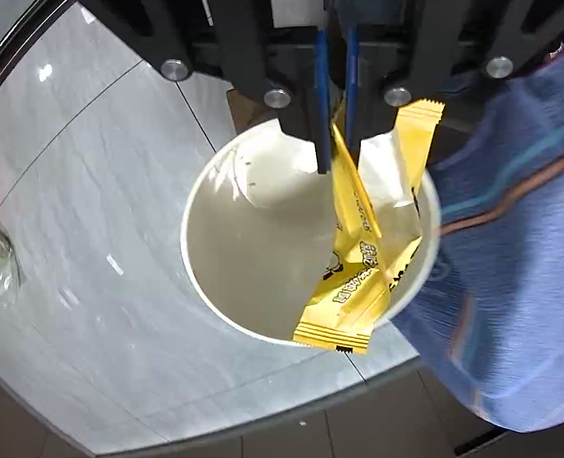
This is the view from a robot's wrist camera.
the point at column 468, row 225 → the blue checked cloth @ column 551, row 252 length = 2.6 inches
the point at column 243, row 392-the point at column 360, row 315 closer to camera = the point at column 360, row 315
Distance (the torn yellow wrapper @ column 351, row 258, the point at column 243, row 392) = 39.9 inches
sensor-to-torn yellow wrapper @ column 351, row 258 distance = 5.4 inches
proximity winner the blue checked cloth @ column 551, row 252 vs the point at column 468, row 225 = the blue checked cloth @ column 551, row 252
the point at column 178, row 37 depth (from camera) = 2.4 inches
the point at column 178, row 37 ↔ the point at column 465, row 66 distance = 2.6 inches
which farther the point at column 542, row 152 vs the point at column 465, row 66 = the point at column 542, row 152
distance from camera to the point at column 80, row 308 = 32.8 inches
